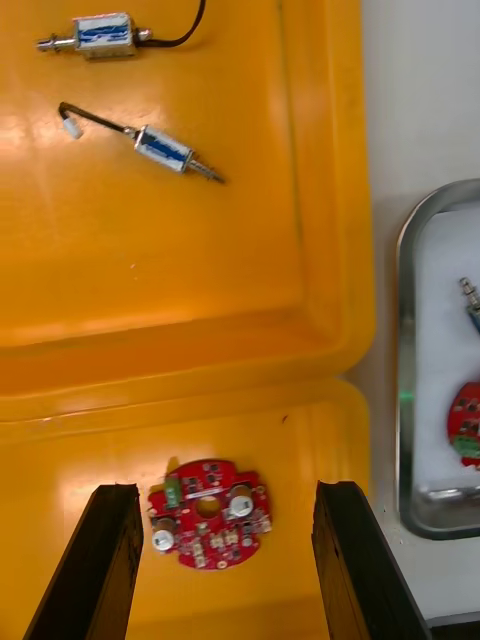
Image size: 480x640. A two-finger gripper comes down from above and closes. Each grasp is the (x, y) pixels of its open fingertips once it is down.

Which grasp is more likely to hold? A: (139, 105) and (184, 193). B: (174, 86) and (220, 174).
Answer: A

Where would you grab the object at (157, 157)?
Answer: [[152, 181], [181, 122]]

